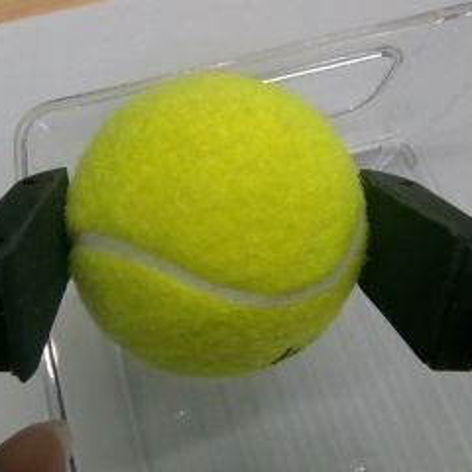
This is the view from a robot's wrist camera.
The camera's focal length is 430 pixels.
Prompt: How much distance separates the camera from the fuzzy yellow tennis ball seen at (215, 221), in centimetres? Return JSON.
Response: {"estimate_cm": 7.7}

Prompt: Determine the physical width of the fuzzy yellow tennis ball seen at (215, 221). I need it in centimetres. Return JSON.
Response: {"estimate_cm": 6.5}

